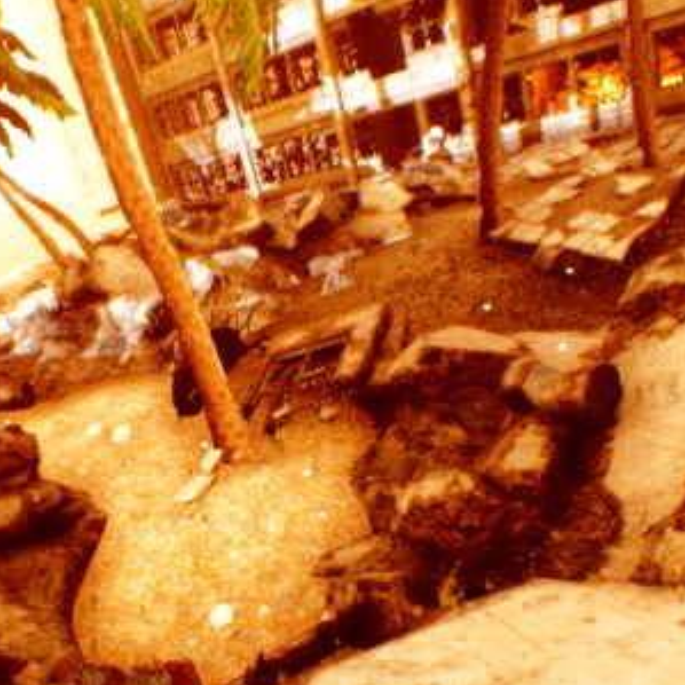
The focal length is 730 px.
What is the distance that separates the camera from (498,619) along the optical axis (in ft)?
15.8

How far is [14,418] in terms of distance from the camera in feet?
41.4

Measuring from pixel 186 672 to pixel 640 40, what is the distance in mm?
14386

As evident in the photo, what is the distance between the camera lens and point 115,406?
1110 cm

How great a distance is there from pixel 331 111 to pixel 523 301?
19.5 metres

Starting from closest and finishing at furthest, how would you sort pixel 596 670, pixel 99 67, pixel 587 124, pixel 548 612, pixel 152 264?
pixel 596 670
pixel 548 612
pixel 99 67
pixel 152 264
pixel 587 124

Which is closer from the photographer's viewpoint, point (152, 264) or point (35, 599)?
point (35, 599)

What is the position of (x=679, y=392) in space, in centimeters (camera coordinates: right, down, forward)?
(263, 48, 660)

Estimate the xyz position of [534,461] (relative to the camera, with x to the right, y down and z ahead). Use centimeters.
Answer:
(157, 106, 660)

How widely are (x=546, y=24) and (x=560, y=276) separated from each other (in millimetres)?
14697

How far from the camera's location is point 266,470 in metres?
8.76

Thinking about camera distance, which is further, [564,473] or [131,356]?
[131,356]

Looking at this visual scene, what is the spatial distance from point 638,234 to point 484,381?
21.3 ft

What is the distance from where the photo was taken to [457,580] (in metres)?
6.14

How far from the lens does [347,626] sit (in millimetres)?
5891

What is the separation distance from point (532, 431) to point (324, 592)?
2.38 metres

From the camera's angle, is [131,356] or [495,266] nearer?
[131,356]

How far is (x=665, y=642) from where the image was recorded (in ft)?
13.6

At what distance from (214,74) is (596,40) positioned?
48.9ft

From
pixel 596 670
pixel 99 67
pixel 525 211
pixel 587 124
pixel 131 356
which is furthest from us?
pixel 587 124

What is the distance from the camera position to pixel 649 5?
78.9 ft

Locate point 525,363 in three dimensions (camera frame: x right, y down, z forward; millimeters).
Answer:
(1604, 250, 7261)

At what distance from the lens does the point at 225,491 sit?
8.43 m
